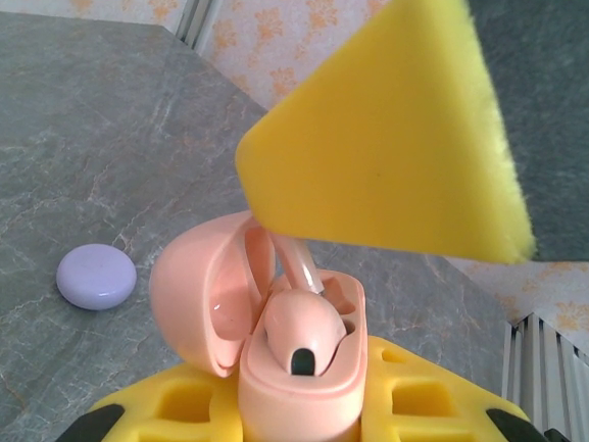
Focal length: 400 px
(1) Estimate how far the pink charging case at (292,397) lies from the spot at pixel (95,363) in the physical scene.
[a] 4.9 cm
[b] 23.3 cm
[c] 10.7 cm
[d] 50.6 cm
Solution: b
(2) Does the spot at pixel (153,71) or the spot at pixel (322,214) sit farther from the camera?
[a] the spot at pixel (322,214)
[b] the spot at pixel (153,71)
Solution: b
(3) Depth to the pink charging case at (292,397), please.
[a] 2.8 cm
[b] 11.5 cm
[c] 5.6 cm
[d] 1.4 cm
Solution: c
